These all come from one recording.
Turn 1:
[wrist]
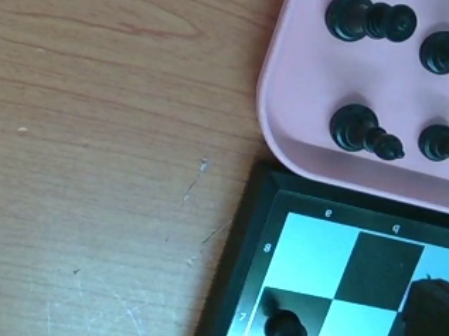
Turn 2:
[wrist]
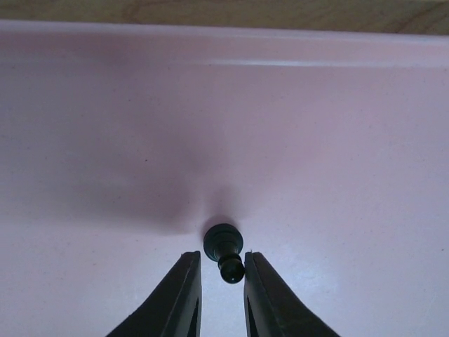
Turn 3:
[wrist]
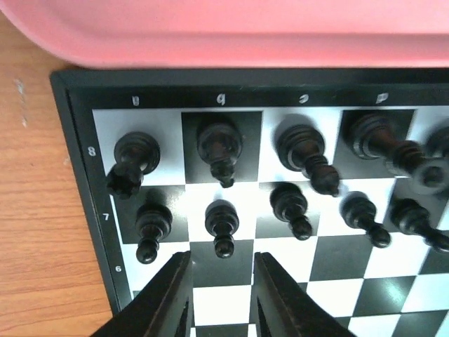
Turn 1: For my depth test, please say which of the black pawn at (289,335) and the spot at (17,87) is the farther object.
The black pawn at (289,335).
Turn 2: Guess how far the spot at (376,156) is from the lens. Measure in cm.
Approx. 11.7 cm.
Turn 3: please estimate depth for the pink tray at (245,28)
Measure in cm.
Approx. 10.6 cm.
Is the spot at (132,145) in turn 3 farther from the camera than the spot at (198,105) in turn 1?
No.
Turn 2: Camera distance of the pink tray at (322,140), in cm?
Approx. 11.0 cm.
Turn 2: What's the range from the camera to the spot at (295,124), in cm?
Approx. 10.5 cm.
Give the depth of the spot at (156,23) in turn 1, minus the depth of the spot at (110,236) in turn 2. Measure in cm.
10.2 cm.
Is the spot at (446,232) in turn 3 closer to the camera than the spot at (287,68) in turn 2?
No.
